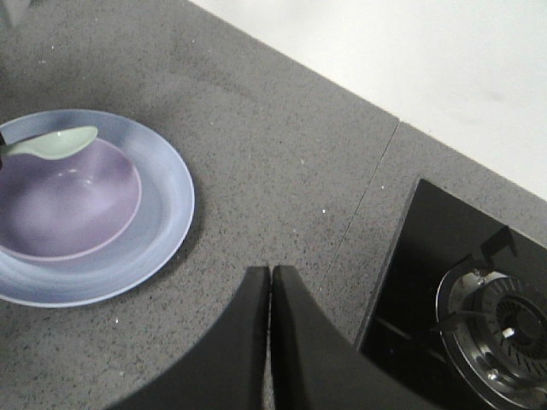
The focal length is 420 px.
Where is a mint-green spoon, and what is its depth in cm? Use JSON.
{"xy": [61, 144], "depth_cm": 36.0}
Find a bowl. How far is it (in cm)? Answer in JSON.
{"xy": [65, 207], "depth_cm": 40.7}
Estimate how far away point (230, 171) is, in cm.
49.8
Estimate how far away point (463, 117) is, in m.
0.602
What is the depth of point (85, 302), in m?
0.340
